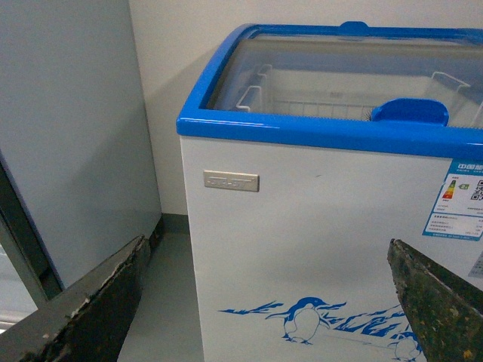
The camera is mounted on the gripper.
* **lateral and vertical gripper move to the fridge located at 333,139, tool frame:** 3.6 inches to the right and 2.0 inches down.
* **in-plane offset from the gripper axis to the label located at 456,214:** 9.8 inches to the right and 5.5 inches down.
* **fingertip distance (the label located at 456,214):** 14.1 inches.
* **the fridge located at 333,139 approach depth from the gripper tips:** 9.1 inches.
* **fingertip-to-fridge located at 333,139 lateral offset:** 3.6 inches to the right.
